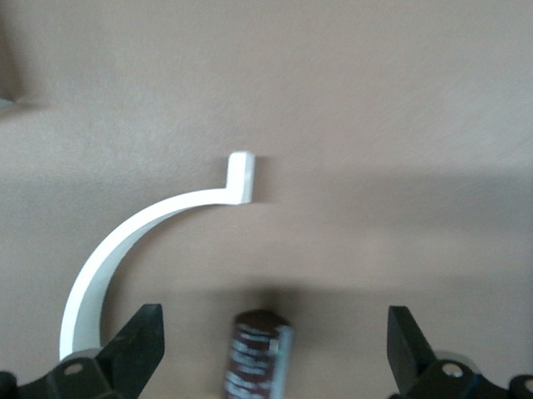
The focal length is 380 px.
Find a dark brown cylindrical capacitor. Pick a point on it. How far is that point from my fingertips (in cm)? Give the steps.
Where the fingertips would meet: at (275, 326), depth: about 16.4 cm
Dark brown cylindrical capacitor: at (260, 347), depth: about 18.1 cm
Ahead = object depth - fingertip depth = 18.1 - 16.4 = 1.7 cm
Right of the fingertips: about -0.8 cm
Down from the fingertips: about 1.7 cm
Straight-line distance = sqrt(ahead^2 + right^2 + down^2) = sqrt(1.7^2 + (-0.8)^2 + 1.7^2) = 2.5 cm
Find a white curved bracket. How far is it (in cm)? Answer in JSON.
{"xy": [85, 303], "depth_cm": 19.0}
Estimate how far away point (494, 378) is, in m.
0.207
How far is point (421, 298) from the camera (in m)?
0.207
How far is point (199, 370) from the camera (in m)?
0.212
